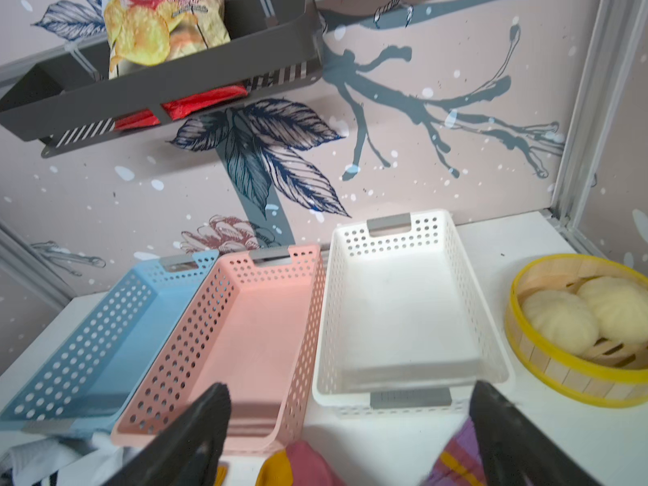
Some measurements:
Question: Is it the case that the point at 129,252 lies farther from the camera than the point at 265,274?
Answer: Yep

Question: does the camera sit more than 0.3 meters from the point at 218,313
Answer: Yep

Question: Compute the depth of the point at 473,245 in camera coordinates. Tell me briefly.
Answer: It's 0.491 meters away.

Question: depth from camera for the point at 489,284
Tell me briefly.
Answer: That's 0.422 meters.

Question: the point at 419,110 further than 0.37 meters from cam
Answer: Yep

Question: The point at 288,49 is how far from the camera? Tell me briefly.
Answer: 0.287 meters from the camera.

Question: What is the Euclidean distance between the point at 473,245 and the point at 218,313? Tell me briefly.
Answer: It comes to 0.487 meters.

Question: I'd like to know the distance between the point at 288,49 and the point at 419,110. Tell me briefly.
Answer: roughly 0.288 meters

